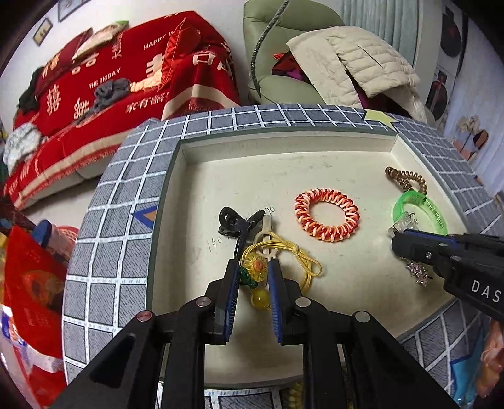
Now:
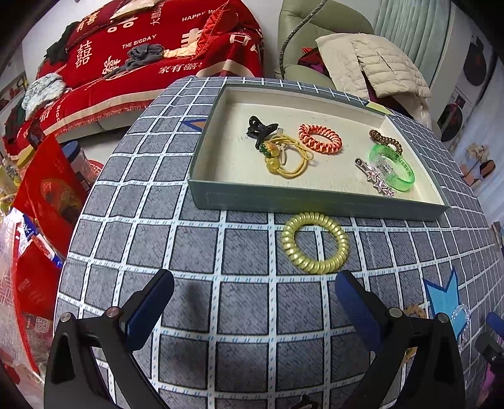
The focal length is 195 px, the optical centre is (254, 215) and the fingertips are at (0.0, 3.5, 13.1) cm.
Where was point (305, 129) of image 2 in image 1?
[303, 204]
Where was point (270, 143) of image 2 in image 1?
[254, 257]
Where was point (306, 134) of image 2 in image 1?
[307, 216]
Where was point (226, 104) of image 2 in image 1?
[185, 171]
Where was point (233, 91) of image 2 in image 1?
[193, 147]
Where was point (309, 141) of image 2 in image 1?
[314, 229]
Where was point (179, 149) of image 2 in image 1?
[135, 270]
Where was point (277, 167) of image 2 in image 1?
[267, 304]
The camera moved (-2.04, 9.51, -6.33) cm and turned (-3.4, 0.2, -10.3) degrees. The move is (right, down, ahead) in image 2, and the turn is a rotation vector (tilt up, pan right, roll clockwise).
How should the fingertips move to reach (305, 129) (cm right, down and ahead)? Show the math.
Match in image 1: (303, 204)
Lens distortion: too large to triangulate
Depth by eye ≈ 21.7 cm
Right of the camera ≈ 6.2 cm
Down from the camera ≈ -10.6 cm
Offset = (right, down, depth) - fingertips = (6.2, -10.6, 21.7) - (0.0, 3.5, 13.1) = (6.2, -14.1, 8.6) cm
Between the fingers? no
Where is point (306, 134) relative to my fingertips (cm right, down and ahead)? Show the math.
Match in image 1: (307, 216)
Lens distortion: too large to triangulate
Depth by eye ≈ 21.0 cm
Right of the camera ≈ 6.1 cm
Down from the camera ≈ -9.6 cm
Offset = (right, down, depth) - fingertips = (6.1, -9.6, 21.0) - (0.0, 3.5, 13.1) = (6.1, -13.1, 7.9) cm
Between the fingers? no
